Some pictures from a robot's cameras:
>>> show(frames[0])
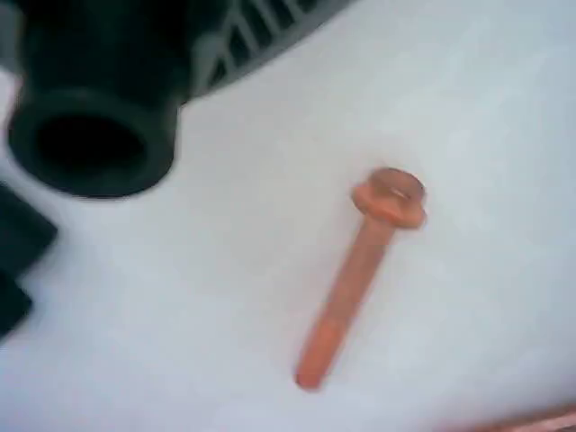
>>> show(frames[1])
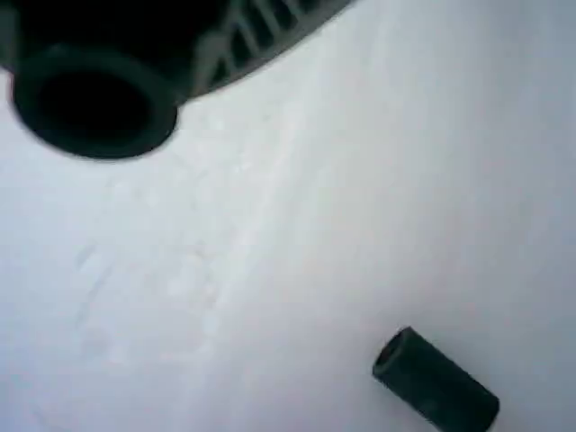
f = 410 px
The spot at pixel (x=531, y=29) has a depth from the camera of 26.8 cm.
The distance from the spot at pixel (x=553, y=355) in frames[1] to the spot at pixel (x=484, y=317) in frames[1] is 5.5 cm.
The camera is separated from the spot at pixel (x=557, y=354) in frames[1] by 27.1 cm.
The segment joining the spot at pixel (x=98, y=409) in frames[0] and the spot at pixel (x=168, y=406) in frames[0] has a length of 3.4 cm.
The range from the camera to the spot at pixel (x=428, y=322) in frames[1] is 26.8 cm.
